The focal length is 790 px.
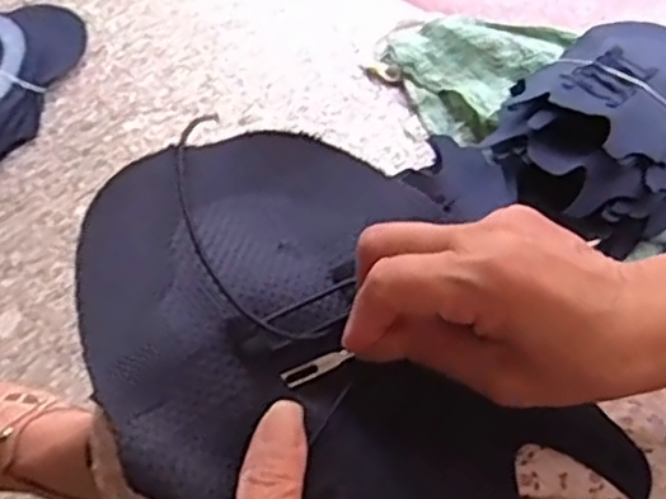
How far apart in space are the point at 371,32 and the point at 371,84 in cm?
8.8

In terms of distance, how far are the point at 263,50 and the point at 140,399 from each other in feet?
2.830

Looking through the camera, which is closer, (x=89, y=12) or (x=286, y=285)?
(x=286, y=285)

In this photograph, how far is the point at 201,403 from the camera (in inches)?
12.30

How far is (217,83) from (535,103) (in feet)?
1.479

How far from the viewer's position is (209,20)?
1.140 m

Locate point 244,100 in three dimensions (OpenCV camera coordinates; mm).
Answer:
(-111, -197, 1074)

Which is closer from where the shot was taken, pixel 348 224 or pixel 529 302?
pixel 529 302

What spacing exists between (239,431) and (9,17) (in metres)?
0.981

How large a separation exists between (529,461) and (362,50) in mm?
832

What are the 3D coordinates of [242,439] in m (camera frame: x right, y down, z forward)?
(-0.031, 0.070, 0.313)

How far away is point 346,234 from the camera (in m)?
0.366

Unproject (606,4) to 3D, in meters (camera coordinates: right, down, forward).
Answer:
(0.366, -0.332, 1.004)

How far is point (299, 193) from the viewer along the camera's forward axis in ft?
1.235

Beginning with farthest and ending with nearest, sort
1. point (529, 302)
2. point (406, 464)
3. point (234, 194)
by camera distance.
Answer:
1. point (234, 194)
2. point (406, 464)
3. point (529, 302)

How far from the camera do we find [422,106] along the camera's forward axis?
39.53 inches

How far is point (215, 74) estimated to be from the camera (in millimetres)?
1103

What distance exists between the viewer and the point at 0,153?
1105 mm

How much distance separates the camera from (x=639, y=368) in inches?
11.03

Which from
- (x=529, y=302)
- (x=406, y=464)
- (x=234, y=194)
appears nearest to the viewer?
(x=529, y=302)

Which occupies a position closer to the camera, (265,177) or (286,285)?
(286,285)

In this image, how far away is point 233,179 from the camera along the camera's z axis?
0.373 m

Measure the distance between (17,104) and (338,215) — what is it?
2.805 ft
